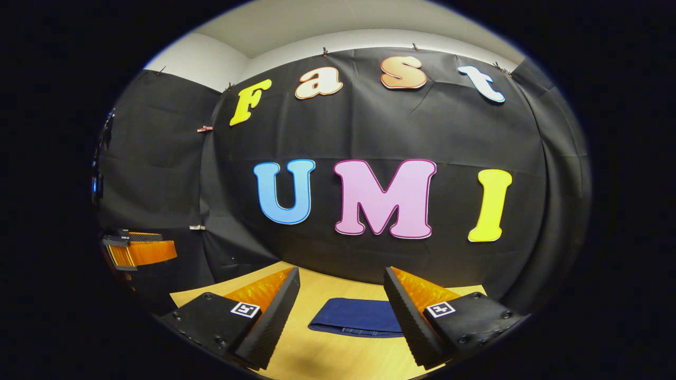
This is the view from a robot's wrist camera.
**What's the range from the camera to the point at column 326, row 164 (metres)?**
0.67

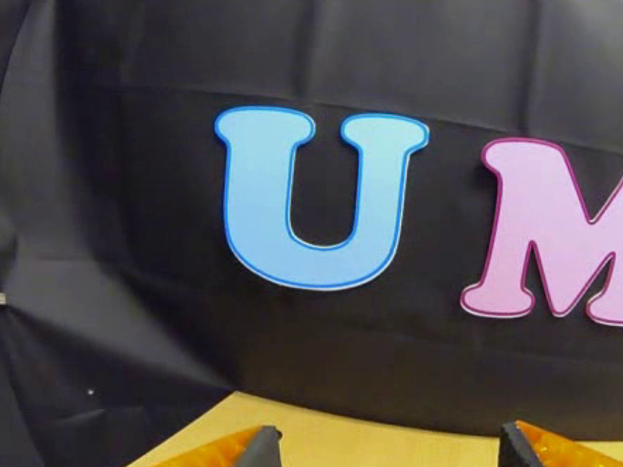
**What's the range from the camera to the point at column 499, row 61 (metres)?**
0.59

